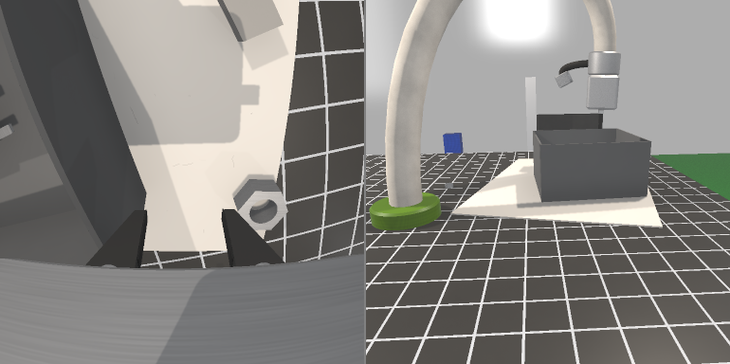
Looking through the camera, the nut seen at (265, 213) is about 20.0 cm away.
Looking through the camera, the block seen at (247, 5) is about 12.7 cm away.
Looking through the camera, the surface at (42, 195) is about 19.3 cm away.
